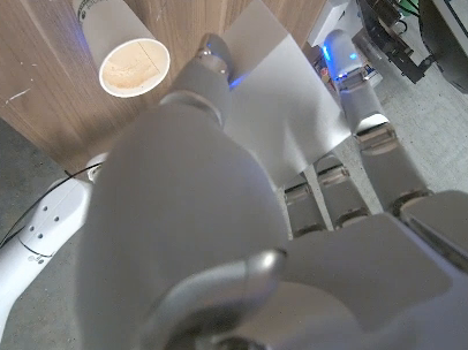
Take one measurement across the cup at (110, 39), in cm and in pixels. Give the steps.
True size ≈ 6.8 cm
Opposite edges: (88, 48), (145, 27)
Size in the image = √((145 − 88)² + (48 − 27)²) = 61 px
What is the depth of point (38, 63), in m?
0.350
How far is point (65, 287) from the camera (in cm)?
73.3
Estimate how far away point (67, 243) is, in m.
0.767
